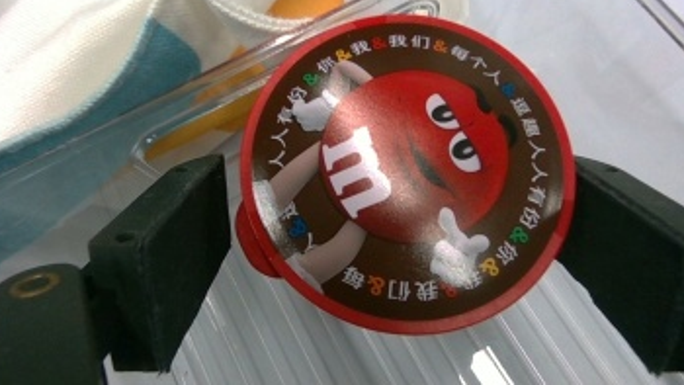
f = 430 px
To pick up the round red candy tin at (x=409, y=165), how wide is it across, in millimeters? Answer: I'd estimate 64 millimeters.
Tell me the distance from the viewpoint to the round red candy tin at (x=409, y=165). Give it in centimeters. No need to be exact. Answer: About 8 centimeters.
